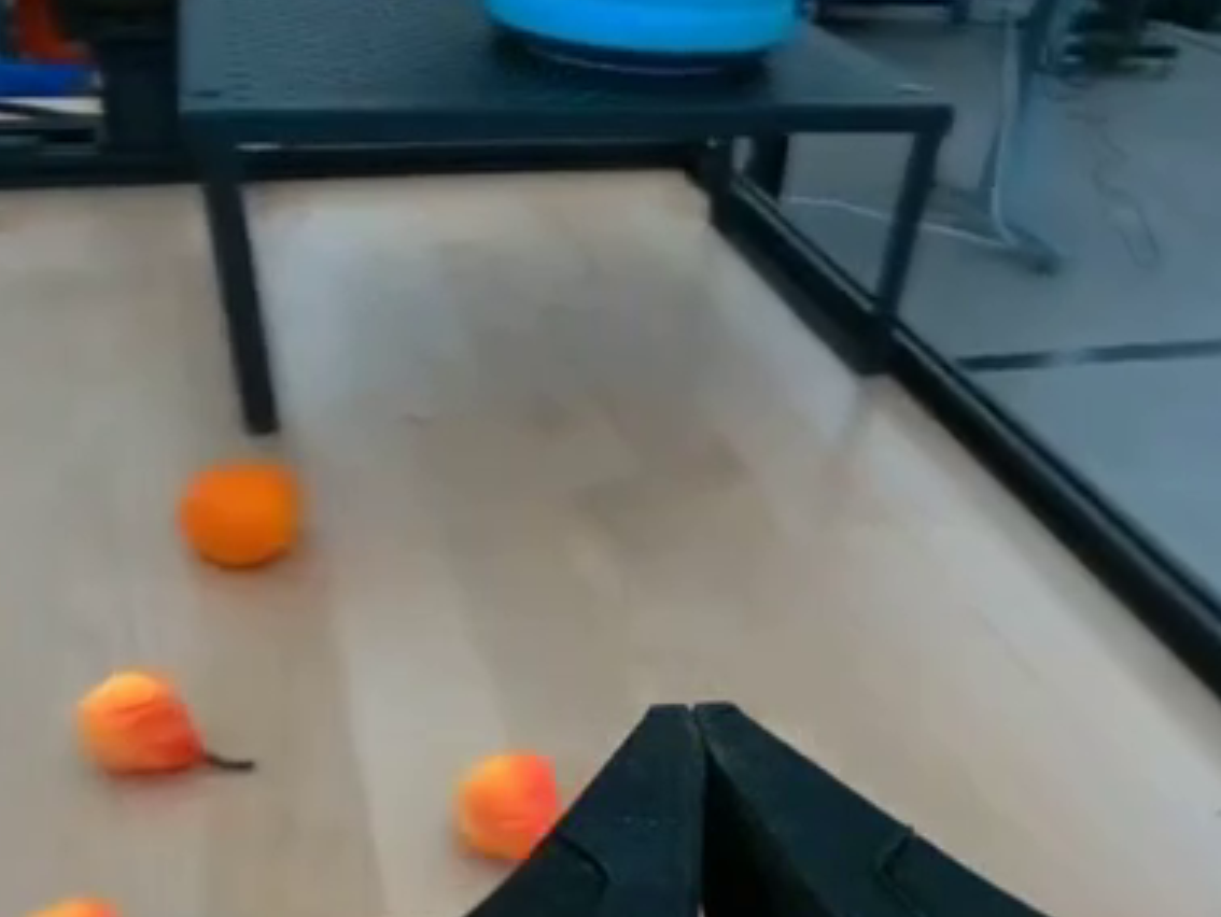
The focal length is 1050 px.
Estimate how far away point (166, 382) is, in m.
0.484
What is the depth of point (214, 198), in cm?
38.8
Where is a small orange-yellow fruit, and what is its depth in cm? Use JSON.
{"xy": [240, 508], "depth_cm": 37.7}
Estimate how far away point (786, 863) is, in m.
0.070
